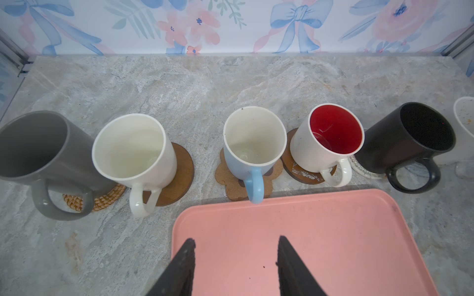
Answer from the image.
* **the red-inside cup at (330,135) left/right of gripper:** Right
* **the brown round left/right of gripper:** Right
* **the cream-white cup at (133,151) left/right of gripper:** Left
* **the black cup at (405,143) left/right of gripper:** Right
* **the black cup at (405,143) offset from the jaw tips along pointing direction:** 16.3 cm
